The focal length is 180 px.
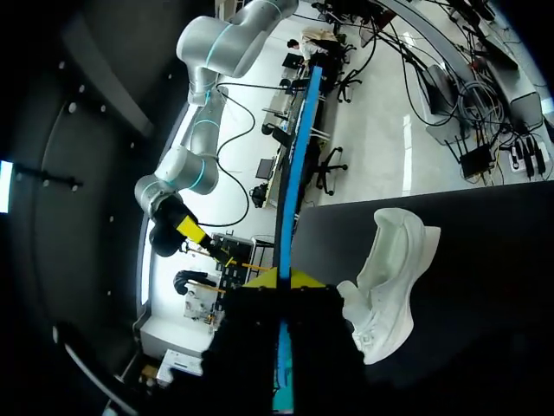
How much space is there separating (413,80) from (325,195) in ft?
6.17

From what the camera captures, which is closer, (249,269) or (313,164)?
(313,164)

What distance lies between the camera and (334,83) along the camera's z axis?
232.1 centimetres

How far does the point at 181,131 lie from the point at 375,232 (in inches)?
128.38

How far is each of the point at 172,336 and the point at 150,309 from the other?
82.9 centimetres

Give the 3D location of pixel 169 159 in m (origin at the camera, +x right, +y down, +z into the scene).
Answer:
(-0.282, -0.111, 0.389)

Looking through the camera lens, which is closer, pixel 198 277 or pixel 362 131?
pixel 362 131

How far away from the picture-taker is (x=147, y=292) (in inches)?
98.15

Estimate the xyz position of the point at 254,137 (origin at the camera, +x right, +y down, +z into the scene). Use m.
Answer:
(-0.487, -1.238, 3.228)

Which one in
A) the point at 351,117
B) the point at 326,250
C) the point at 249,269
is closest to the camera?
the point at 326,250

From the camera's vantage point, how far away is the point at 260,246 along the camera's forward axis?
3028 mm

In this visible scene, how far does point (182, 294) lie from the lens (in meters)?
2.19

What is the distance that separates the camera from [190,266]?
2944mm

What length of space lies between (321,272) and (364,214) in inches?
9.94

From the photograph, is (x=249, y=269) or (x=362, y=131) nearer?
(x=362, y=131)

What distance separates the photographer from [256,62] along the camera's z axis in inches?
128.13

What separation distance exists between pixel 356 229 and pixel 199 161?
1.515 ft

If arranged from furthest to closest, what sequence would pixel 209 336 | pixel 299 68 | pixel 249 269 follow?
1. pixel 299 68
2. pixel 209 336
3. pixel 249 269

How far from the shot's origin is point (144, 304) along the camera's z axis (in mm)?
2558

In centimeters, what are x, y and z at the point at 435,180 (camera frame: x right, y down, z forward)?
(97.8, -14.6, 83.8)

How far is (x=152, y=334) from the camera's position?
2.14m

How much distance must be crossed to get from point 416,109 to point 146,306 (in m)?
5.18

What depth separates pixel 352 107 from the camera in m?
2.24
